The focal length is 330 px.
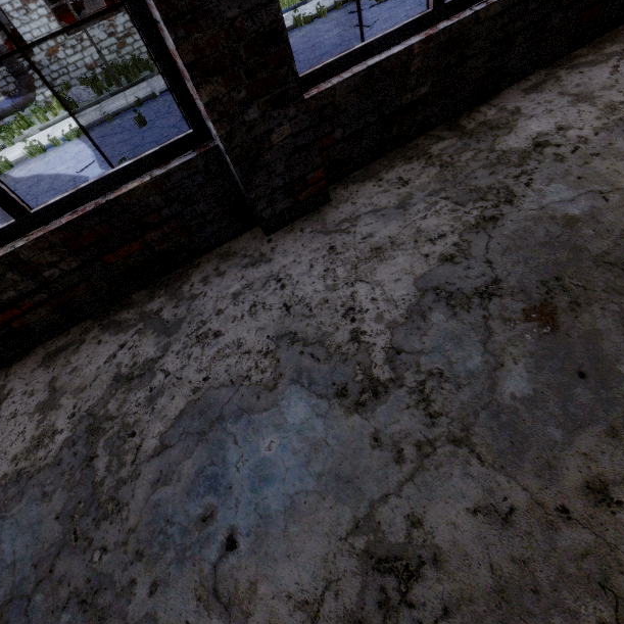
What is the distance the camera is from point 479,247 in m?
1.96

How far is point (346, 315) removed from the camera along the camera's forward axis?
1.92m

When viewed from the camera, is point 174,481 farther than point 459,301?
No

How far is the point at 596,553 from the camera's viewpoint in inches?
42.8

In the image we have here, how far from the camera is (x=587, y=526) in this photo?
113 centimetres

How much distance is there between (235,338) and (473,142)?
7.89 ft

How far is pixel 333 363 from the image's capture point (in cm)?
176

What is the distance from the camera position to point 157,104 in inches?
407

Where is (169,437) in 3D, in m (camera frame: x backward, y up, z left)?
(-1.76, -0.67, 0.76)

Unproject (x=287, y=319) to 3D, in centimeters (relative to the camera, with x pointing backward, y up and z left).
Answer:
(-203, -4, 15)

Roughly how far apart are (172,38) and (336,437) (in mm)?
2099

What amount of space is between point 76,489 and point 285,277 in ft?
5.45

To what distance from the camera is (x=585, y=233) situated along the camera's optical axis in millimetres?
1821

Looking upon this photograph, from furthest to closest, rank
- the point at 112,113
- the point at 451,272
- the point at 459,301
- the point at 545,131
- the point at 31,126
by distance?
the point at 31,126, the point at 112,113, the point at 545,131, the point at 451,272, the point at 459,301

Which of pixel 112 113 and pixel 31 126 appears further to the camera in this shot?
pixel 31 126

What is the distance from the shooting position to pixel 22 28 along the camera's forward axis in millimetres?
13733

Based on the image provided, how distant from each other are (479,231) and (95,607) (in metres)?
2.68

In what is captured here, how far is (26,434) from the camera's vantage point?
203cm

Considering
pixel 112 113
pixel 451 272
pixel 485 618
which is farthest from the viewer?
pixel 112 113

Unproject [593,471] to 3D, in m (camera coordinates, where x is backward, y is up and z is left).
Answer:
(-1.21, -0.58, -1.03)

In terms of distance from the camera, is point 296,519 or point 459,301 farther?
point 459,301

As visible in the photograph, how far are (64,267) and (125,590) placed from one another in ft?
6.36

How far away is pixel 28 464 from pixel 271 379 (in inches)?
59.4
